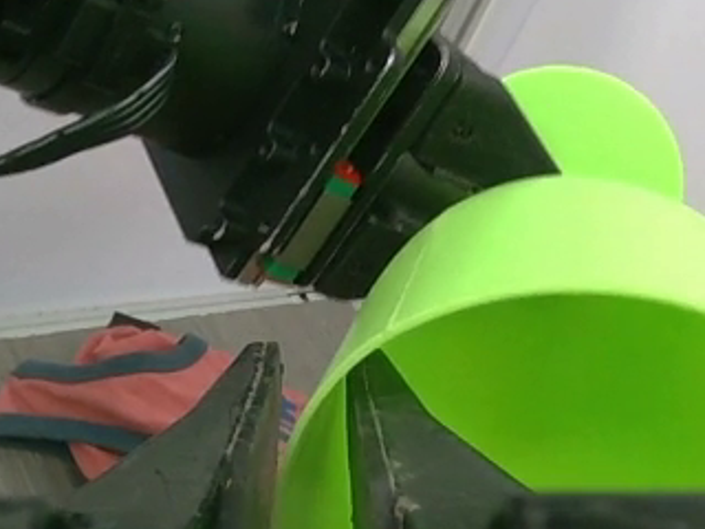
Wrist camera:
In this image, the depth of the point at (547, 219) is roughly 139 mm.
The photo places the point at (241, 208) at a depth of 186 mm.
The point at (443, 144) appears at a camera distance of 181 mm.
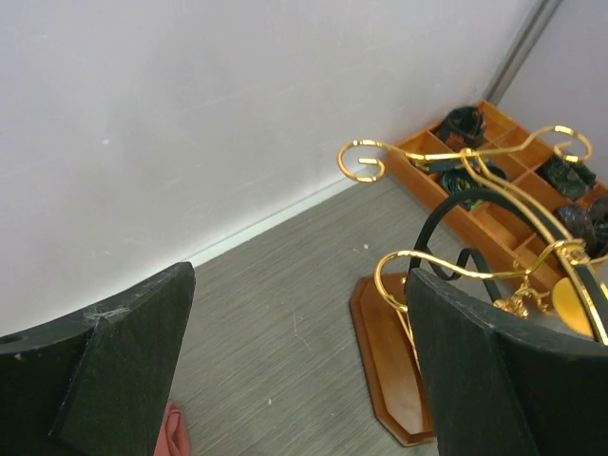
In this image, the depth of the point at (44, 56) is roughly 264 mm.
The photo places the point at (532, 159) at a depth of 691 mm.
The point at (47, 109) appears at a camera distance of 291 mm.
